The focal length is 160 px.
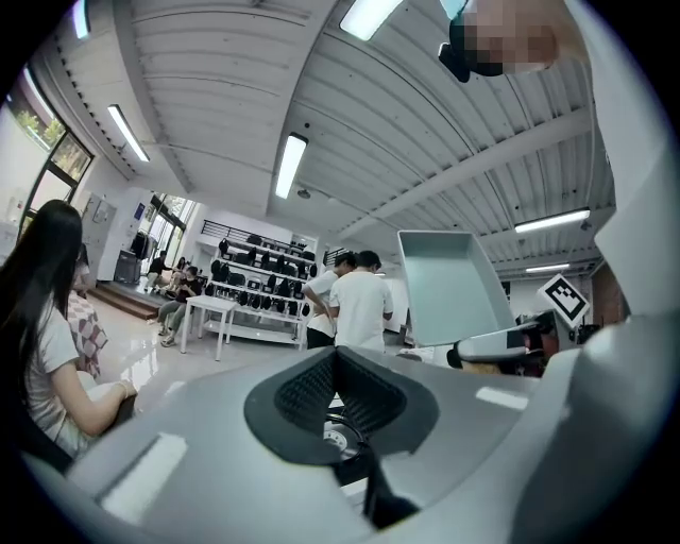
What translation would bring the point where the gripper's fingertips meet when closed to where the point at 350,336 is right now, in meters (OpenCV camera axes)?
(0.081, 0.448, 1.028)

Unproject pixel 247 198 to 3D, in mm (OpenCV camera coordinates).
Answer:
(-1988, -1554, 3062)

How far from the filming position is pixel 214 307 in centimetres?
181.7

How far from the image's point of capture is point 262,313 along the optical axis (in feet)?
9.856

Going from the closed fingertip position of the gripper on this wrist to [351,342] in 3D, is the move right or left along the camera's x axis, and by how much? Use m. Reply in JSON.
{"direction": "right", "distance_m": 0.089}

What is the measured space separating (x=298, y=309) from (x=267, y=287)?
2.730ft

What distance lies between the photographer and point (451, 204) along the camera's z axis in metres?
2.233

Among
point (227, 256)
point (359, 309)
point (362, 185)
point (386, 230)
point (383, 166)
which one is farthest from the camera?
point (386, 230)

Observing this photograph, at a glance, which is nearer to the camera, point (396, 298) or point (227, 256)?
point (227, 256)

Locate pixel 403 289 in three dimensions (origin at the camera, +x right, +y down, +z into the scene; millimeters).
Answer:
(2336, 734, 5494)

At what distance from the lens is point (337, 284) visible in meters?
1.280

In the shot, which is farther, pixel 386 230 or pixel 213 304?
pixel 386 230

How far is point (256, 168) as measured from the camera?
2.073 m

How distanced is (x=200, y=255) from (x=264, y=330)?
21.231 ft

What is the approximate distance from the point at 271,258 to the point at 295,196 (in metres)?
1.378

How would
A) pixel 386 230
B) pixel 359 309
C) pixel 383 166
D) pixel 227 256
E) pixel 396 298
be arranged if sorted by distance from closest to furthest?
pixel 359 309
pixel 383 166
pixel 227 256
pixel 386 230
pixel 396 298

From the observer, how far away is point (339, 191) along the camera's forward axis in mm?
2608

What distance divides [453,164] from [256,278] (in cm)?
386.3

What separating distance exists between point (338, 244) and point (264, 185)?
7.908 ft

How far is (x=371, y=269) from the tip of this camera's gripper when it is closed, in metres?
1.240

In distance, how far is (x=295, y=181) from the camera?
2.471 metres

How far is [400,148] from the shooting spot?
1560 mm

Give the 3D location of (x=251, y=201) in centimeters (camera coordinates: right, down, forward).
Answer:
(-194.7, -152.4, 318.7)

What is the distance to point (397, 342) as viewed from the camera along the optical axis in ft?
16.736

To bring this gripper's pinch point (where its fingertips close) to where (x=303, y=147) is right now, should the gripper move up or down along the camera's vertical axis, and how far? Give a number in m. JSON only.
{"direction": "up", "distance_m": 1.284}

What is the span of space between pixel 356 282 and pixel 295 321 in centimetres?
253.9

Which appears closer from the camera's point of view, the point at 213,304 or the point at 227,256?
the point at 213,304
